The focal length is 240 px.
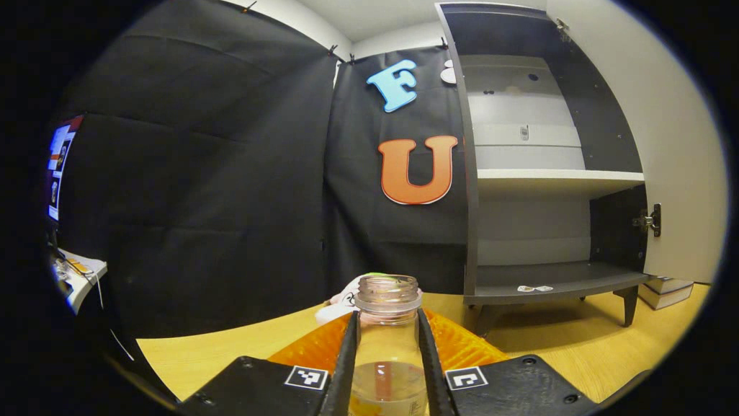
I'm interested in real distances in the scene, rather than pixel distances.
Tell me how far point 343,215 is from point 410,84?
738 millimetres

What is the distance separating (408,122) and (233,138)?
689 mm

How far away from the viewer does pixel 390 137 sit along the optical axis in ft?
2.96

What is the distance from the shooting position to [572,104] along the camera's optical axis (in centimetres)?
39.6

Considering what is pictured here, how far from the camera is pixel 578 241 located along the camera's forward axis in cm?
40.4

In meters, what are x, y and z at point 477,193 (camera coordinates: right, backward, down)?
(0.149, -0.295, -0.023)

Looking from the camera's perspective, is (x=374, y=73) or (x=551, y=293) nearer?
(x=551, y=293)

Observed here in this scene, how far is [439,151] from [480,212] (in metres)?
0.36

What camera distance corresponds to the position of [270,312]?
0.75 metres

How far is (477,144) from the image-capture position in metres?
0.55

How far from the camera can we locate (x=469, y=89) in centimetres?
57.6

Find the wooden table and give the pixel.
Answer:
(224, 355)

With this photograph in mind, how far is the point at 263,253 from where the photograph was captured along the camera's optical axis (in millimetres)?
760

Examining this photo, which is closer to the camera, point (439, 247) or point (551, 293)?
point (551, 293)

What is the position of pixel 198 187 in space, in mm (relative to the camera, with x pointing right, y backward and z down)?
(-577, -614, -77)

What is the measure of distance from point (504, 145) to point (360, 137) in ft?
2.00

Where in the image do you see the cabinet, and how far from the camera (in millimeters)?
(555, 164), 452 millimeters

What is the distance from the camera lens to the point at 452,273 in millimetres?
699

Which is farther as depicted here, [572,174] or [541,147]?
[541,147]
